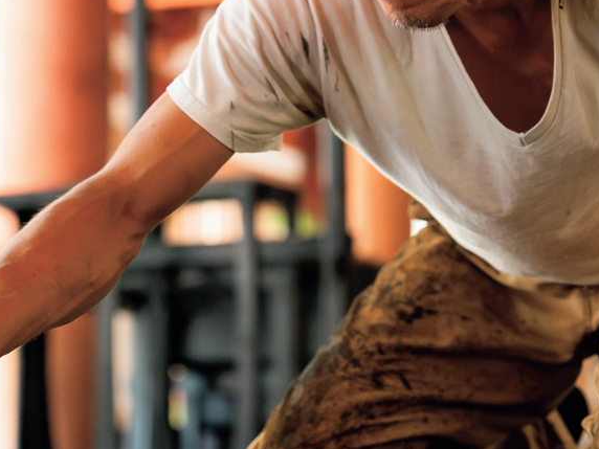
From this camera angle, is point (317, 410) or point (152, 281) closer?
point (317, 410)

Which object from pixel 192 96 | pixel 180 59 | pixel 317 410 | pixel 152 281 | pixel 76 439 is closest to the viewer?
pixel 192 96

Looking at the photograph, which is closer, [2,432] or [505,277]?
[505,277]

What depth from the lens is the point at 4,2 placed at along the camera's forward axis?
16.7 feet

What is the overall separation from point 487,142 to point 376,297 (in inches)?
16.2

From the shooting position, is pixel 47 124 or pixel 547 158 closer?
pixel 547 158

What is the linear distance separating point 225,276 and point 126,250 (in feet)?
7.01

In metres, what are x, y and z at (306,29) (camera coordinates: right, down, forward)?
(0.01, -0.21, 1.63)

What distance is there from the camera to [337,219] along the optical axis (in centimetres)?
345

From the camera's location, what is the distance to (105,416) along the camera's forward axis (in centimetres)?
389

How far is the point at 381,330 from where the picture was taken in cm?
194

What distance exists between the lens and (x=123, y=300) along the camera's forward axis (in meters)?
3.90

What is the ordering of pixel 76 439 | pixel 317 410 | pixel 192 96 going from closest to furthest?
pixel 192 96 → pixel 317 410 → pixel 76 439

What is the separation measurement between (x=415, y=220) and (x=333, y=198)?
1233 millimetres

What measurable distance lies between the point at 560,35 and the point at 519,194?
22 centimetres

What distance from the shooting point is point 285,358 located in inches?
138

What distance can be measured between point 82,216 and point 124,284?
2.31m

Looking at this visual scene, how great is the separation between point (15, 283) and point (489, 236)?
2.05 feet

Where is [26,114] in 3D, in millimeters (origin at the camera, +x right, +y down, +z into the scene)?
(-910, -367, 4989)

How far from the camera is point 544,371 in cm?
198

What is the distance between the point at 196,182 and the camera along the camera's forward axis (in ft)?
5.32

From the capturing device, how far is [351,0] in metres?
1.61

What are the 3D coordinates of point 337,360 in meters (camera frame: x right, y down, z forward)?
(0.05, 0.17, 1.94)
